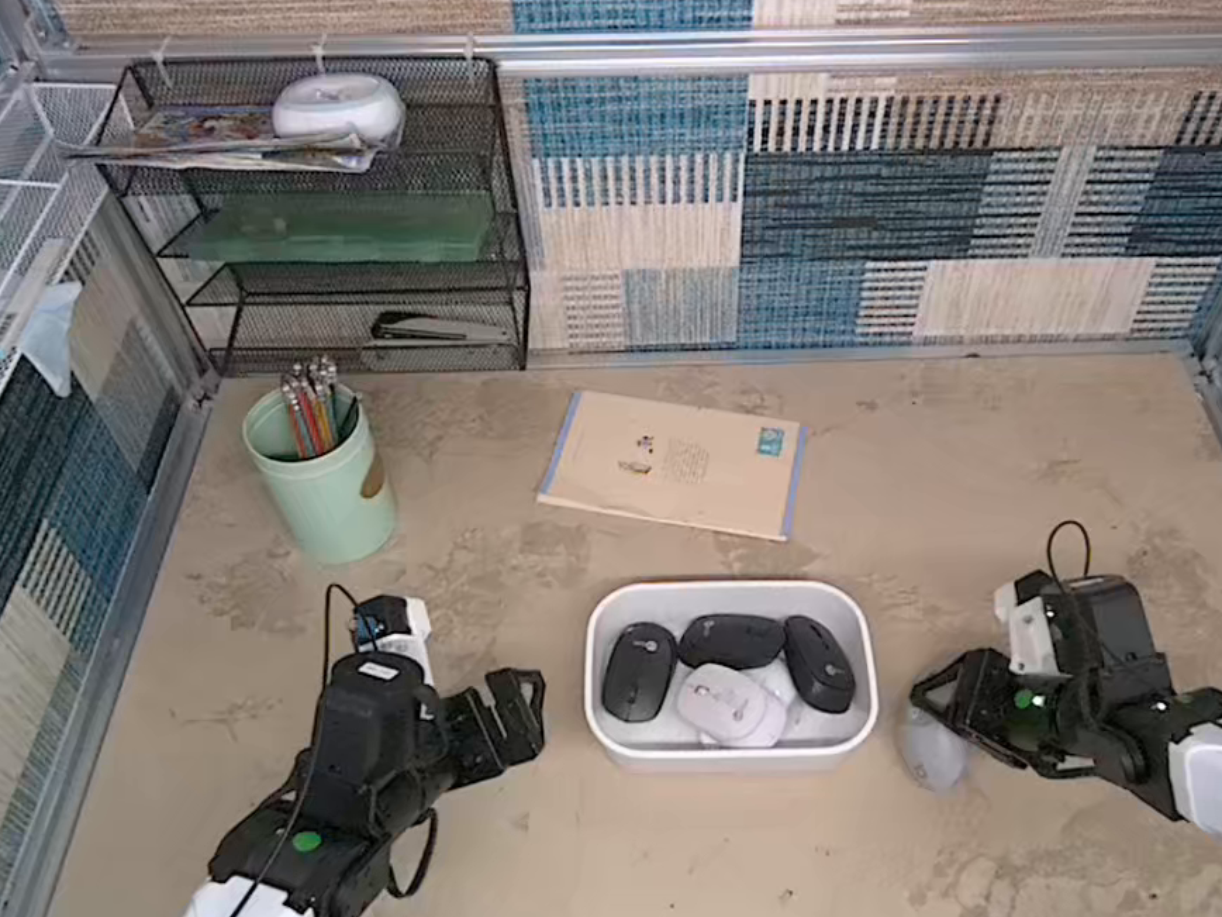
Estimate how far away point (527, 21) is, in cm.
95.4
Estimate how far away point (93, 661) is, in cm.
104.8
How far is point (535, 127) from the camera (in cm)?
104.6
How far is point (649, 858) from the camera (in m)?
0.88
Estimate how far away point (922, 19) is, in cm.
95.9
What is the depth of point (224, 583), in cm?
104.7
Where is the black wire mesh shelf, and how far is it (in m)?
(404, 264), 0.950 m
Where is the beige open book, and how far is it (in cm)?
(617, 455), 112.9 cm
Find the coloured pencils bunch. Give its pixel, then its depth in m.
(318, 412), 0.975 m
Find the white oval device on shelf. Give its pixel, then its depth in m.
(369, 107), 0.894 m
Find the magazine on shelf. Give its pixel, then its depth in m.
(223, 137), 0.934 m
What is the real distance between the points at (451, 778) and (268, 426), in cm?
43.1
